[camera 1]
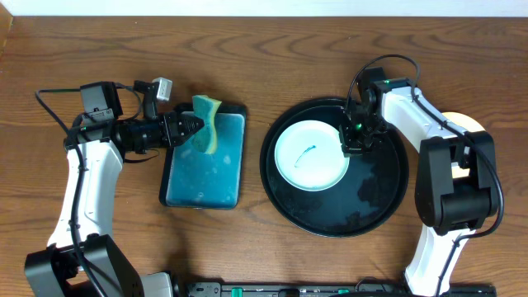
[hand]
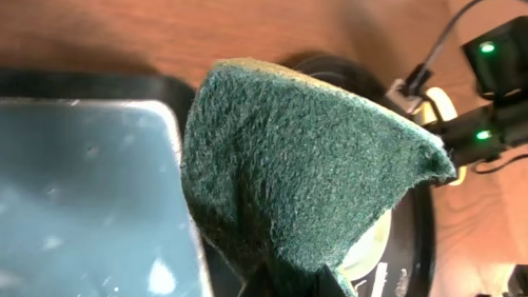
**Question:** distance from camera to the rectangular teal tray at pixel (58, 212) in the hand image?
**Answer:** ~21.3cm

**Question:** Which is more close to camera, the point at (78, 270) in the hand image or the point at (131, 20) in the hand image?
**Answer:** the point at (78, 270) in the hand image

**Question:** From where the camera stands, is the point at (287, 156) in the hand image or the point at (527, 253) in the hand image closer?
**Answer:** the point at (287, 156) in the hand image

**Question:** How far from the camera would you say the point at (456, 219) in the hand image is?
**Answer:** ~62.6cm

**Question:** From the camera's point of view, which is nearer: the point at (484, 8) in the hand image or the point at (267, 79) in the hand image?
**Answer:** the point at (267, 79) in the hand image

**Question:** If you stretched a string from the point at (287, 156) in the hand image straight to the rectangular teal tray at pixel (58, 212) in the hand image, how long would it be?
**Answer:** ~18.5cm

